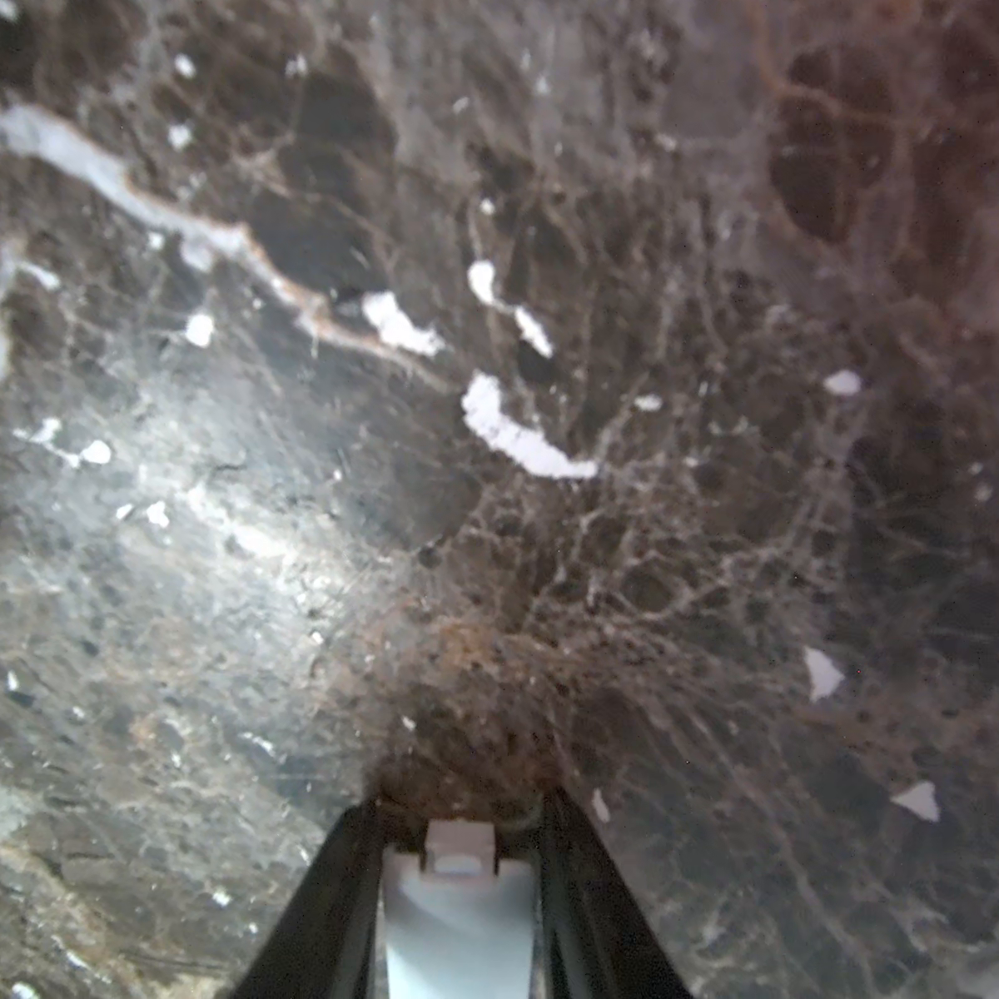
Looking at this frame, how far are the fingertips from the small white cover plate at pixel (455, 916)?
0.5 in away.
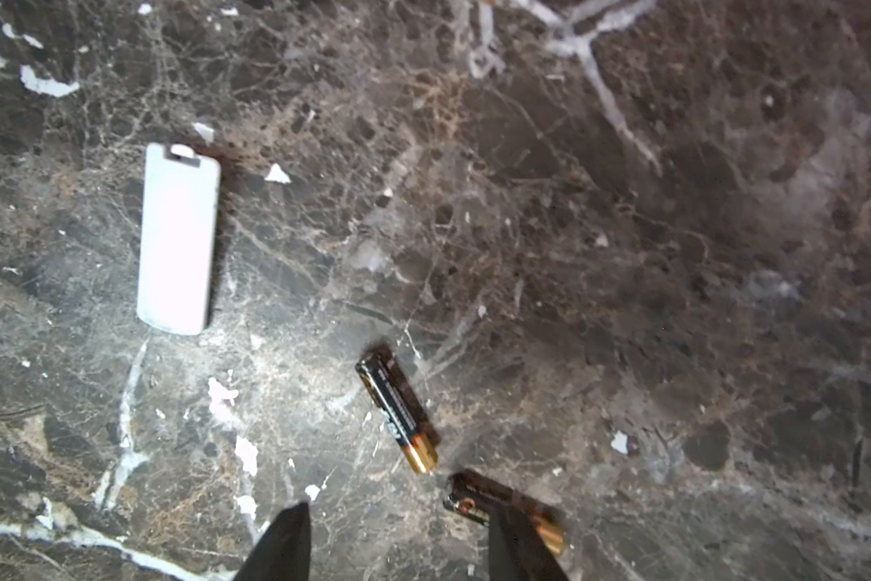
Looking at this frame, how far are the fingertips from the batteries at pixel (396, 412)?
2.3 in away.
